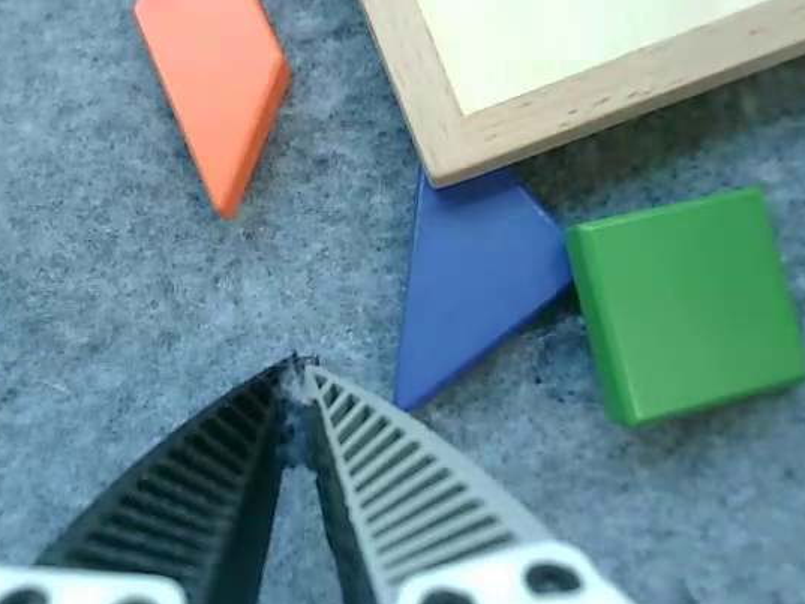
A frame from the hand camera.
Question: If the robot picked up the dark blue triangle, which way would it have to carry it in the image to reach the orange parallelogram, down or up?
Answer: up

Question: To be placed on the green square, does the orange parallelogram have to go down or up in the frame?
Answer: down

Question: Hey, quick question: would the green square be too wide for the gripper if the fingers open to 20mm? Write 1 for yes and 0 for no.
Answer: 1

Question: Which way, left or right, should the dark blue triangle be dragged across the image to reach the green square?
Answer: right

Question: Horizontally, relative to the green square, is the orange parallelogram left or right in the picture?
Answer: left

